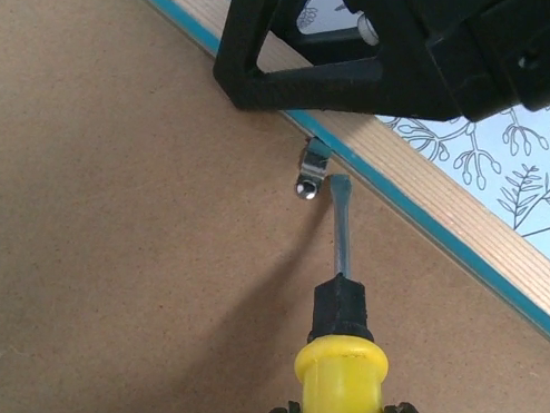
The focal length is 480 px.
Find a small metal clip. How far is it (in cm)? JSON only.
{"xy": [315, 154], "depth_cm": 15.2}
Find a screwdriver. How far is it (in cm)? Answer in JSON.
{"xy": [342, 365], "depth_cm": 9.2}
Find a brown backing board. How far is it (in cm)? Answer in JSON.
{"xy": [96, 245], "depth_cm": 13.5}
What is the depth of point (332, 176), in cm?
15.3
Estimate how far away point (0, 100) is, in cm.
14.2
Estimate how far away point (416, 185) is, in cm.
15.2
